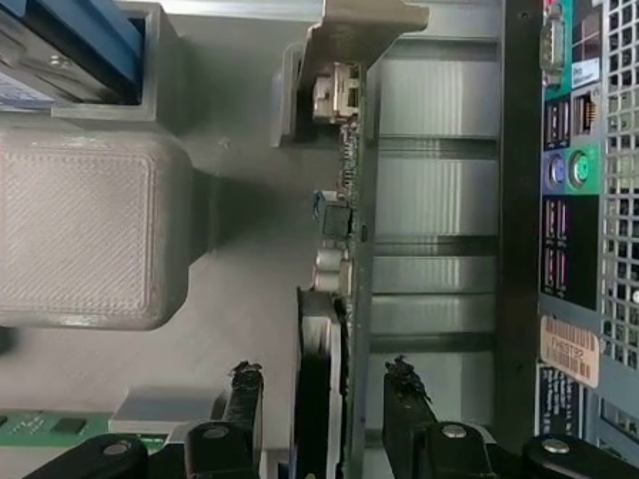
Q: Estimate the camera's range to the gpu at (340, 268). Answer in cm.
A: Depth: 15.1 cm.
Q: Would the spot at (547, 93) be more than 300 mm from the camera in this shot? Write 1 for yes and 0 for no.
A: 0
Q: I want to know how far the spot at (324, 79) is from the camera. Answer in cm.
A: It's roughly 15.3 cm from the lens.
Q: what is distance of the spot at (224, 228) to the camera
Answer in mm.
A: Roughly 219 mm.
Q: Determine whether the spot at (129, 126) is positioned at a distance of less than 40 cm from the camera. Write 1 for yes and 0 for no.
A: 1
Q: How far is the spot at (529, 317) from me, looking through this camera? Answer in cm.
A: Maybe 21.9 cm.
